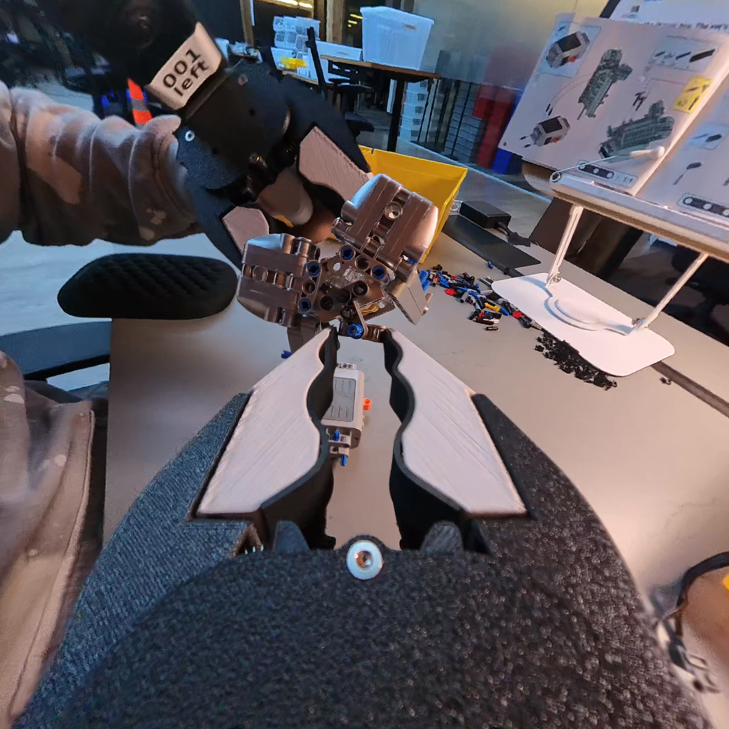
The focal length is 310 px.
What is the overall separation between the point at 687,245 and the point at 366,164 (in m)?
0.360

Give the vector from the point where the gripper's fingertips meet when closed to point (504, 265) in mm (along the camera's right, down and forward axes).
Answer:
(256, -167, 409)

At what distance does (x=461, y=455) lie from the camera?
0.076 metres

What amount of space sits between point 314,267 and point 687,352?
0.560 metres

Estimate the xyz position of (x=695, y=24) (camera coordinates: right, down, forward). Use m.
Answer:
(0.325, -0.334, 0.301)

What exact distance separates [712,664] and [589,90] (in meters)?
0.506

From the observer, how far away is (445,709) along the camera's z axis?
38 millimetres

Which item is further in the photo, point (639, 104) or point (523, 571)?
point (639, 104)

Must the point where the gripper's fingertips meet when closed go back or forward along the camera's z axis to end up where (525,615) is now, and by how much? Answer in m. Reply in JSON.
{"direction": "back", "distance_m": 0.107}

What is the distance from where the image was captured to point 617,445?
0.980 feet

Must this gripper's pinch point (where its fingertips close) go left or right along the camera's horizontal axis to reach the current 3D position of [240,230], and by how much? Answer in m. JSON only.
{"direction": "left", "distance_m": 0.074}

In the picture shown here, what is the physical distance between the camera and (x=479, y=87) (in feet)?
14.245

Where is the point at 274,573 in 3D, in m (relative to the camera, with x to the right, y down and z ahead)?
(-0.015, 0.034, 0.050)

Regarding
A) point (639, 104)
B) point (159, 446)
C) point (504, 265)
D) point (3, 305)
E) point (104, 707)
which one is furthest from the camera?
point (3, 305)

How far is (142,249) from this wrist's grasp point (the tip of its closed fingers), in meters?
0.497

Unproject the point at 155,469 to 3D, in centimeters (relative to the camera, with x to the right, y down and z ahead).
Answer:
(-15.7, 7.8, 22.9)

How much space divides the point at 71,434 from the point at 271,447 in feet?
0.804

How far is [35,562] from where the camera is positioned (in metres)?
0.175

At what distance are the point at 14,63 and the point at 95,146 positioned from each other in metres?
6.973

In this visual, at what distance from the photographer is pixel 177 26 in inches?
5.29

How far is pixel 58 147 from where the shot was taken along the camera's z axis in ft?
0.854

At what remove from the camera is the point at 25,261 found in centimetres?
162.9

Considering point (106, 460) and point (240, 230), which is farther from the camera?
point (106, 460)

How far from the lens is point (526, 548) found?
0.188 feet

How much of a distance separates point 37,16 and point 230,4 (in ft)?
8.972

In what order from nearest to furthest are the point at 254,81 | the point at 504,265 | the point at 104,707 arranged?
the point at 104,707, the point at 254,81, the point at 504,265

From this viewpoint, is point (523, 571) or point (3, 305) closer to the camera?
point (523, 571)
